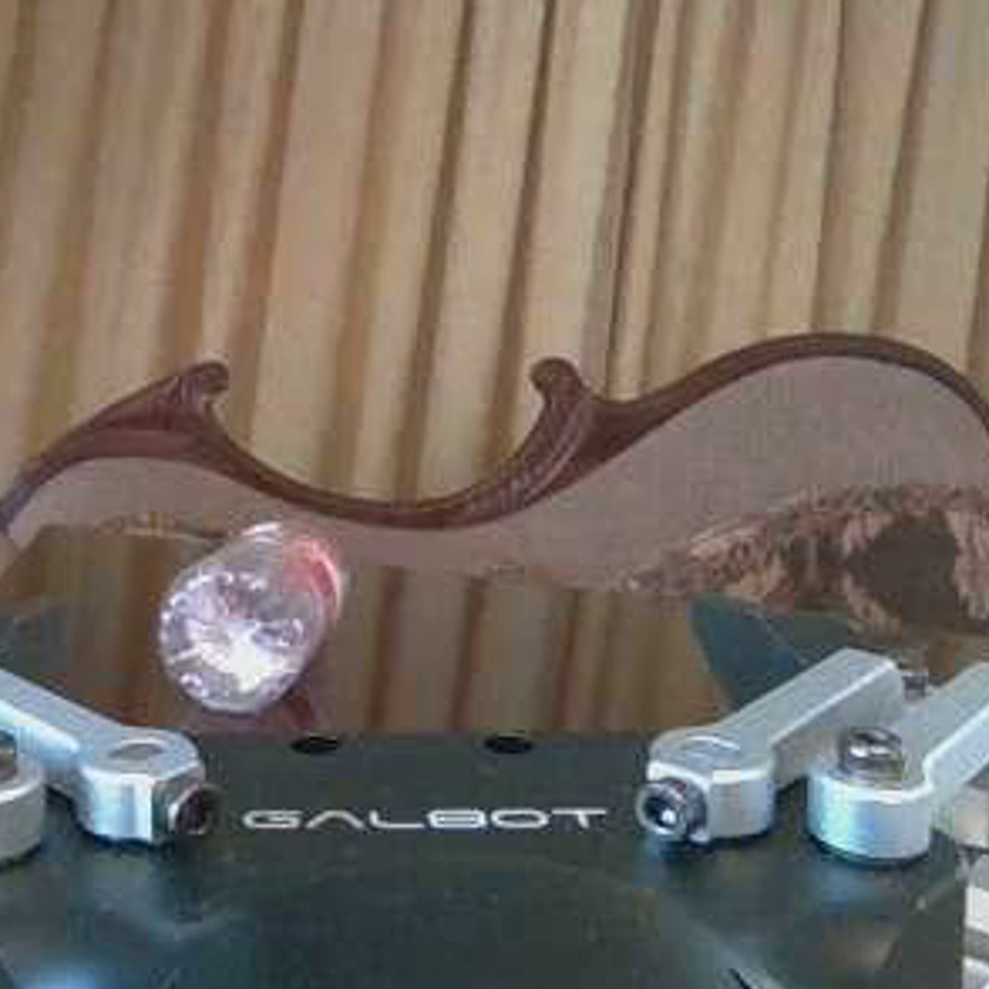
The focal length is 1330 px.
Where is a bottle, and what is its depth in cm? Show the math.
Pixel: (253, 607)
Endpoints: (200, 561), (304, 666)
Size in the image = sqrt((304 - 200)^2 + (666 - 561)^2) = 148 px
Actual size ≈ 6.4 cm
Distance = focal length * actual size / size in the image = 1330 * 6.4 / 148 = 57.5 cm
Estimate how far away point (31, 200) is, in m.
2.588
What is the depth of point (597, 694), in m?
0.654
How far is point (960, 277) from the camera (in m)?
2.753
